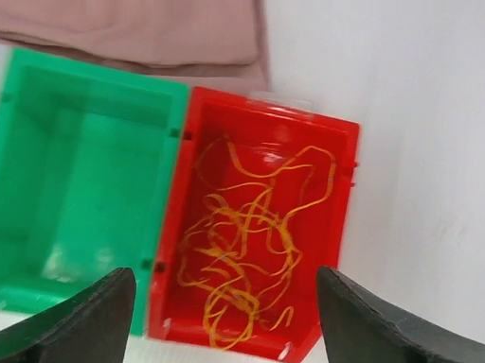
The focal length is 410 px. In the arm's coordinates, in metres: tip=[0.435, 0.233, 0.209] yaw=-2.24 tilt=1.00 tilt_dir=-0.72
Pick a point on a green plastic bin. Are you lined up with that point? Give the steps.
Green plastic bin: pixel (71, 193)
Spot straight below the gripper: (209, 273)
Error right in the picture ≈ -0.114 m
Error up in the picture ≈ 0.067 m
Picture right, in the arm's axes = (cos(yaw), sin(yaw)) = (cos(-2.24), sin(-2.24)) = (-0.620, -0.784)
Picture up, in the arm's axes = (-sin(yaw), cos(yaw)) = (0.784, -0.620)
Move = error right * picture right + error up * picture up = -0.114 * (-0.620, -0.784) + 0.067 * (0.784, -0.620) = (0.123, 0.048) m
Target = tip + move = (0.435, 0.233) + (0.123, 0.048) = (0.558, 0.281) m
Distance to move = sqrt(0.123^2 + 0.048^2) = 0.132 m
Lined up (within 0.02 m)? 0.132 >= 0.02, so no
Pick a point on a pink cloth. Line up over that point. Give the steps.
Pink cloth: pixel (191, 42)
Spot straight below the gripper: (209, 273)
Error right in the picture ≈ -0.015 m
Error up in the picture ≈ 0.183 m
Picture right, in the arm's axes = (cos(yaw), sin(yaw)) = (cos(-2.24), sin(-2.24)) = (-0.620, -0.784)
Picture up, in the arm's axes = (-sin(yaw), cos(yaw)) = (0.784, -0.620)
Move = error right * picture right + error up * picture up = -0.015 * (-0.620, -0.784) + 0.183 * (0.784, -0.620) = (0.153, -0.102) m
Target = tip + move = (0.435, 0.233) + (0.153, -0.102) = (0.588, 0.131) m
Distance to move = sqrt(0.153^2 + (-0.102)^2) = 0.184 m
Already lined up (within 0.02 m)? 0.184 >= 0.02, so no
